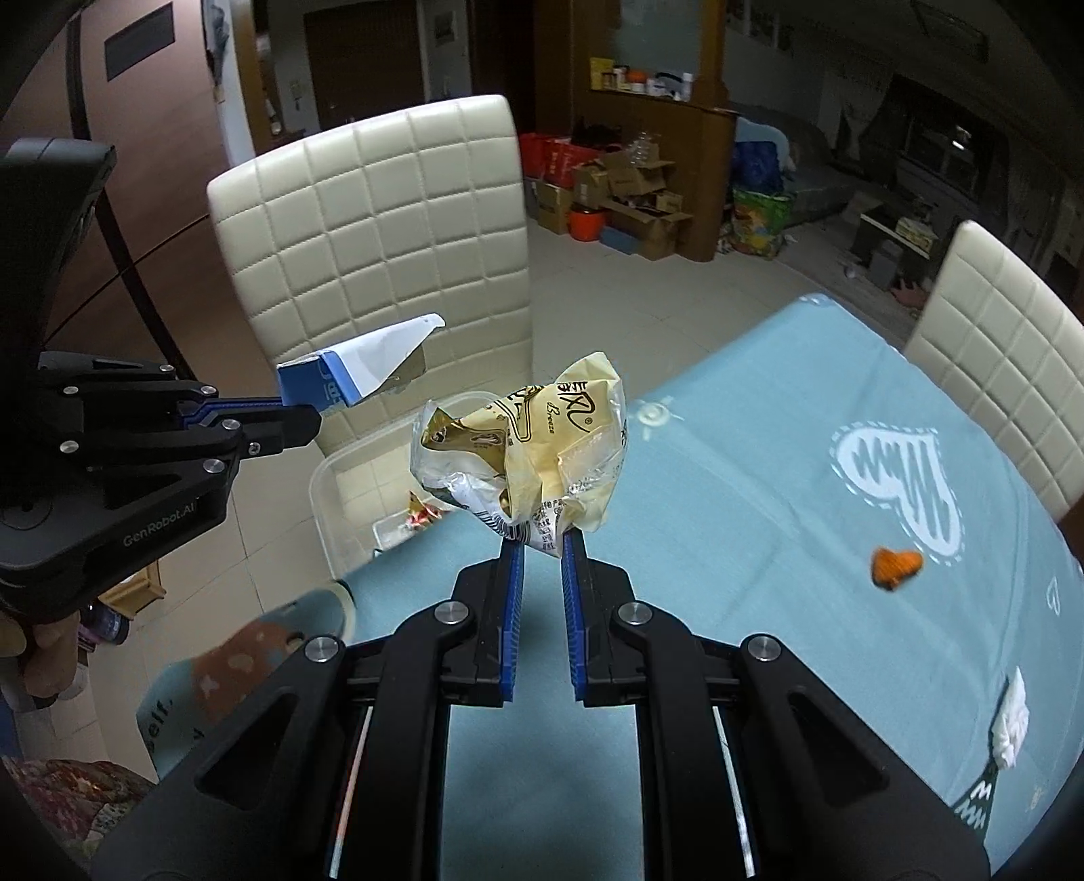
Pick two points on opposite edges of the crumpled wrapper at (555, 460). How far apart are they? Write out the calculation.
Actual span ≈ 5.4 cm
Endpoints: (439, 495), (627, 439)
Apparent span = √((627 − 439)² + (495 − 439)²) = 196 px
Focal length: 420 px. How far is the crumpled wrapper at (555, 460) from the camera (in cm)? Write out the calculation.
Depth = focal length × actual span / apparent span = 420 × 5.4 / 196 = 11.6 cm
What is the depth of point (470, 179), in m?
0.442
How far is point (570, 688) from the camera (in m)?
0.186
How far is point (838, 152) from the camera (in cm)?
328.9
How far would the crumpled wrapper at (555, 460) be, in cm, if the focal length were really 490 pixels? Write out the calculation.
Depth = focal length × actual span / apparent span = 490 × 5.4 / 196 = 13.5 cm
